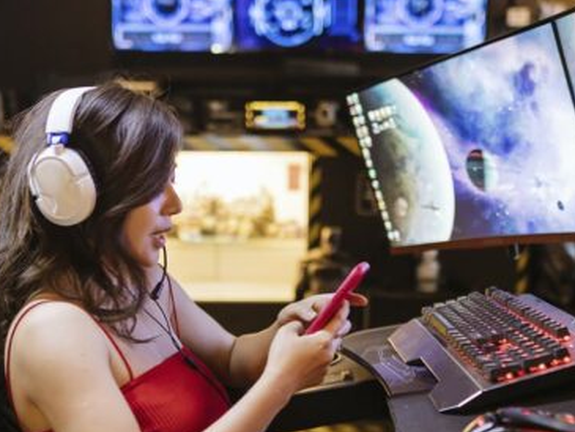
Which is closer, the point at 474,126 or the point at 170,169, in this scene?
the point at 170,169

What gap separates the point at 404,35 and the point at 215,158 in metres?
1.06

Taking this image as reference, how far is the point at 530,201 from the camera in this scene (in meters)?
1.71

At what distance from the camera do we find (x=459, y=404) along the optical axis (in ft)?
3.78

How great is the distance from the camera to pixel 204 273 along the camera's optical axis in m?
3.94

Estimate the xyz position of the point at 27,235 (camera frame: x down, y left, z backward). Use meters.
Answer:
(0.03, 0.40, -1.18)

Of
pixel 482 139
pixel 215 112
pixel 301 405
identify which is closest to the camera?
pixel 301 405

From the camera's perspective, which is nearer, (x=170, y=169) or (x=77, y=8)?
(x=170, y=169)

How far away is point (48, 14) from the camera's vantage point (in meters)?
3.69

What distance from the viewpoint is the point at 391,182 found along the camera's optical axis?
2.00 metres

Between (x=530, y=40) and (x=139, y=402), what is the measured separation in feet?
3.29

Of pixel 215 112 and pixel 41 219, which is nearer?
pixel 41 219

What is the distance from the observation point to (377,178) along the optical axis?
2.03m

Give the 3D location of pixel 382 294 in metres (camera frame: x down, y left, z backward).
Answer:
(0.34, -0.41, -3.52)

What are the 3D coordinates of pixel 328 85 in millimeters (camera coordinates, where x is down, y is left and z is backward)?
(-616, -190, -3764)

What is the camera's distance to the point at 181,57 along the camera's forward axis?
12.2 ft

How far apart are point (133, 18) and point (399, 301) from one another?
178 cm

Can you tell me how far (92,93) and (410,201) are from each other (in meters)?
0.99

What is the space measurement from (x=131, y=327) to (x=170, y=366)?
0.30 ft

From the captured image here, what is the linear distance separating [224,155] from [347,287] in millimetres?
2693

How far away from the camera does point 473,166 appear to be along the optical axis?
181 cm

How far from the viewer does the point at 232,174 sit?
3.84 m

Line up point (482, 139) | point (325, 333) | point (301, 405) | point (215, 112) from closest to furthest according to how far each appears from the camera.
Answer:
point (325, 333) < point (301, 405) < point (482, 139) < point (215, 112)
